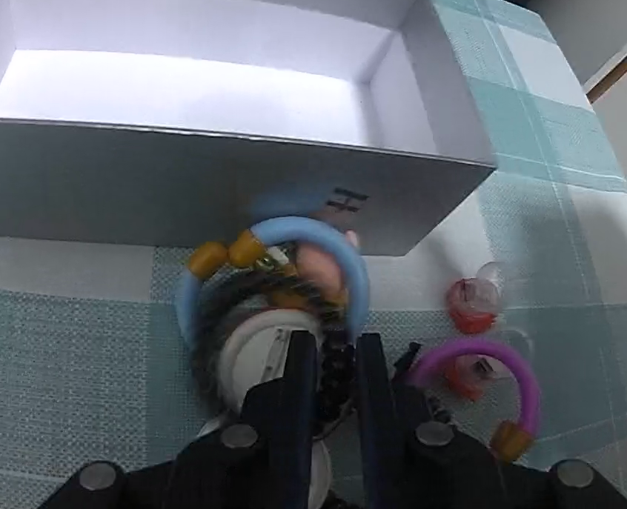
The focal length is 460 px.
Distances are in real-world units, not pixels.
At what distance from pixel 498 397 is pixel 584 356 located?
60mm

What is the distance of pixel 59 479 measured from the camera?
4.33 inches

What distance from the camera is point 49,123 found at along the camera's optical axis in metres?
0.090

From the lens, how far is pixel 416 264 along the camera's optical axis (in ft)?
0.594

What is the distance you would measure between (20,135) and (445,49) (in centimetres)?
14.2

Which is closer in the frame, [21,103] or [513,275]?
[21,103]

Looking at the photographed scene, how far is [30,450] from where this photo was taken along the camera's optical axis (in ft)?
0.362

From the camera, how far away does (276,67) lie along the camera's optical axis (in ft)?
0.653

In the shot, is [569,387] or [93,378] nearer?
[93,378]

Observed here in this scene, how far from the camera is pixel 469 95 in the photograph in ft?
0.455

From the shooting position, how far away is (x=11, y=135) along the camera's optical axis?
9.0 centimetres

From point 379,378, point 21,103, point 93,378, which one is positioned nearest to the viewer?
point 379,378

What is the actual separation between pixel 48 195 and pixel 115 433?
2.88 inches

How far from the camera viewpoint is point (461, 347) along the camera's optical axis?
146mm

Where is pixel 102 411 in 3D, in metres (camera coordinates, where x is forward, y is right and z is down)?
(0.124, -0.065, 0.048)

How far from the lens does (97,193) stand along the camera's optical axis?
0.385ft

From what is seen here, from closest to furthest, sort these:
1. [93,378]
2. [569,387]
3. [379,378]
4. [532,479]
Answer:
[532,479] < [379,378] < [93,378] < [569,387]

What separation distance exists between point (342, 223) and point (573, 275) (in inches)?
5.40

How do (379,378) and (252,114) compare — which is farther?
(252,114)

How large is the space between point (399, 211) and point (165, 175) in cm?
7.4

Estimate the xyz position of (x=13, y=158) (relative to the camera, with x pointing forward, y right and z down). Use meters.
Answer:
(0.098, -0.078, -0.024)

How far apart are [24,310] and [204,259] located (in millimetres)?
65

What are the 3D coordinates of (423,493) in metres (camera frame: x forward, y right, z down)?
(0.071, 0.019, 0.042)
